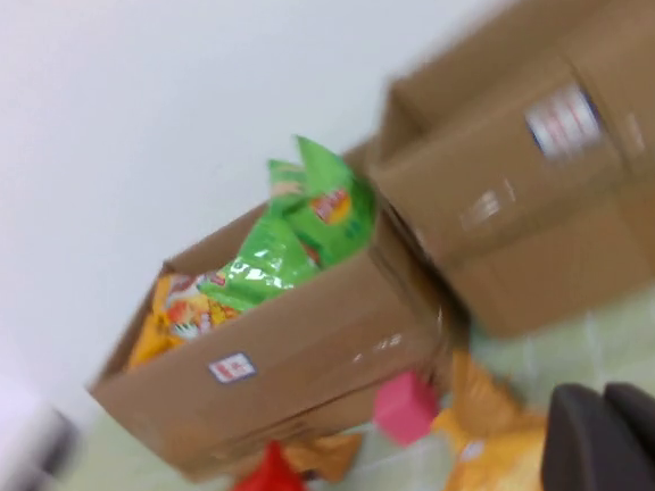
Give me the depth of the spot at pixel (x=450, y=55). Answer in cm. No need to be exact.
roughly 60 centimetres

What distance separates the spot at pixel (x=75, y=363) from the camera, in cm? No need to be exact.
roughly 85 centimetres

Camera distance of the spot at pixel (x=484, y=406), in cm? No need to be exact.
roughly 45 centimetres

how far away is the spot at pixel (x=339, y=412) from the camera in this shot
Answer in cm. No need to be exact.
roughly 58 centimetres

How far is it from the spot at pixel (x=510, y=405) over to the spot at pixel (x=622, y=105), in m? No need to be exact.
roughly 0.20 metres

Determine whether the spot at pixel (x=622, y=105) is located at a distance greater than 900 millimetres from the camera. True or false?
false

